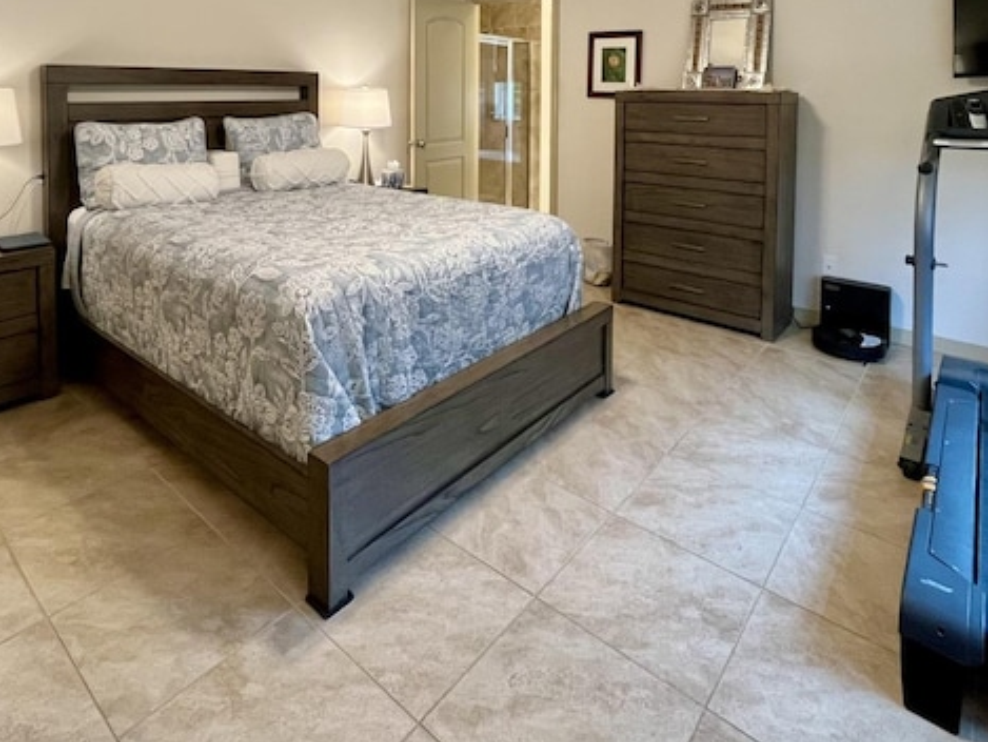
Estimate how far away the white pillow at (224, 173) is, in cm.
394.7
